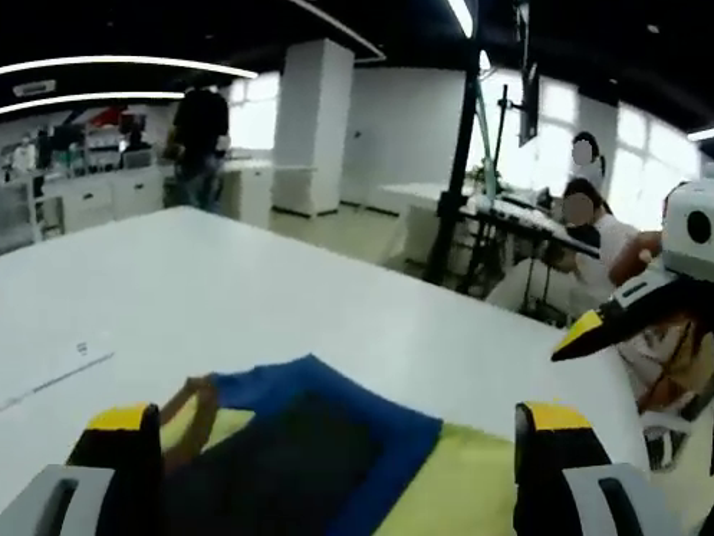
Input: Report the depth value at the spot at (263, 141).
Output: 190.0 in.
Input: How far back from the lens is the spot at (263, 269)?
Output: 19.6 in.
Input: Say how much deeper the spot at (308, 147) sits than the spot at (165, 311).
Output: 139.9 in.
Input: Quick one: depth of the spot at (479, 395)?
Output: 11.0 in.
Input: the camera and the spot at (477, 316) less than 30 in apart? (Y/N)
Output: Y.
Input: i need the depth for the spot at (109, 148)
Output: 146.3 in.
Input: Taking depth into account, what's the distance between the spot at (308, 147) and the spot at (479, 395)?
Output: 161.3 in.
